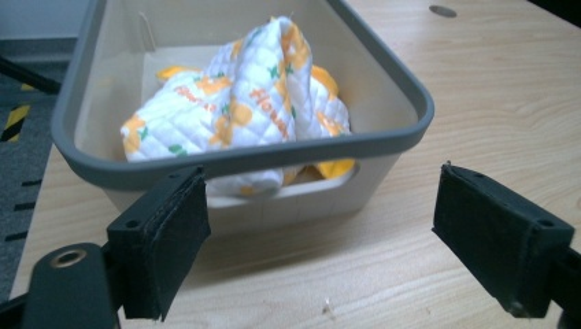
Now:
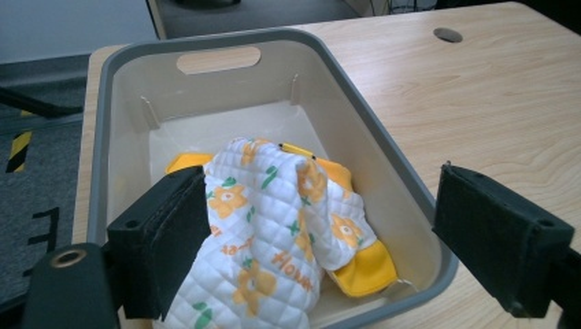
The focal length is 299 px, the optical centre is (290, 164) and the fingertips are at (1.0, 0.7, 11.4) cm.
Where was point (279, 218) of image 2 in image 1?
[260, 62]
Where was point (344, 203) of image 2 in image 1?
[329, 105]
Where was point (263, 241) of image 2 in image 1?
[244, 81]
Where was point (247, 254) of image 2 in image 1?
[226, 100]
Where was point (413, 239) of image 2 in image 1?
[393, 124]
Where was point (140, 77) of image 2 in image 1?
out of view
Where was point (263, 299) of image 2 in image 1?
[238, 129]
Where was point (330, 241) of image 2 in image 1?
[311, 115]
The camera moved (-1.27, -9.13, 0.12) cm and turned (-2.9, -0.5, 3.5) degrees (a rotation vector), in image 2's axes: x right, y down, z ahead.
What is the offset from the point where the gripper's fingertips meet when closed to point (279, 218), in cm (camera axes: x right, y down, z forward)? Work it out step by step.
Same point in image 1: (260, 62)
Lens distortion: small
Without the rotation = (260, 62) rotated by (2.9, 0.5, -3.5) degrees = (255, 47)
Shift in y = 47 − 218 = -171 px
Pixels from centre = 47 − 164 = -117 px
Depth = (focal length × move down − pixels from centre × move ahead) ÷ shift = (299 × (-9.13) − (-117) × 0.12) ÷ (-171) = (-2729.87 − (-14.04)) ÷ (-171) = -2715.83 ÷ (-171) = 15.9 cm
Right of the camera = (x − centre x) × depth ÷ focal length = (279 − 290) × 15.9 ÷ 299 = -0.6 cm
Down from the camera = (y − centre y) × depth ÷ focal length = (218 − 164) × 15.9 ÷ 299 = 2.9 cm
Offset = (right, down, depth) − fingertips = (-0.6, 2.9, 15.9) − (1.0, 0.7, 11.4) = (-1.6, 2.2, 4.5) cm
Would the fingertips close on that exact spot? no
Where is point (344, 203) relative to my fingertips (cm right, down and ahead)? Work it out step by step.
Same point in image 1: (329, 105)
Lens distortion: small
Without the rotation = (329, 105) rotated by (2.9, 0.5, -3.5) degrees = (328, 87)
Shift in y = 87 − 203 = -116 px
Pixels from centre = 87 − 164 = -77 px
Depth = (focal length × move down − pixels from centre × move ahead) ÷ shift = (299 × (-9.13) − (-77) × 0.12) ÷ (-116) = (-2729.87 − (-9.24)) ÷ (-116) = -2720.63 ÷ (-116) = 23.5 cm
Right of the camera = (x − centre x) × depth ÷ focal length = (344 − 290) × 23.5 ÷ 299 = 4.2 cm
Down from the camera = (y − centre y) × depth ÷ focal length = (203 − 164) × 23.5 ÷ 299 = 3.1 cm
Offset = (right, down, depth) − fingertips = (4.2, 3.1, 23.5) − (1.0, 0.7, 11.4) = (3.2, 2.4, 12.1) cm
Would the fingertips close on that exact spot? no
